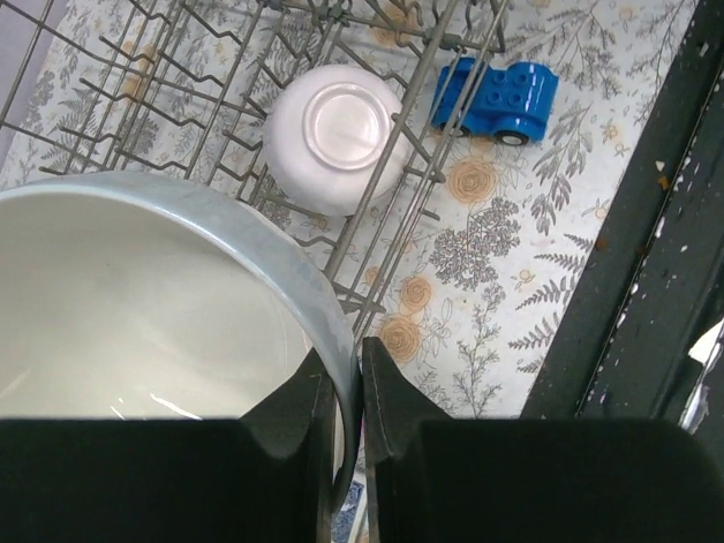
the spot at pixel 713,60 observed depth (inches):
14.4
direct distance the spot at pixel 648,413–the spot at pixel 632,65 (inches):
10.4
the spot at pixel 201,72 compared to the spot at pixel 10,140, nearer:
spot at pixel 201,72
further back: the spot at pixel 220,21 or the spot at pixel 648,413:
spot at pixel 220,21
distance camera to the spot at pixel 540,166 (inches):
15.7
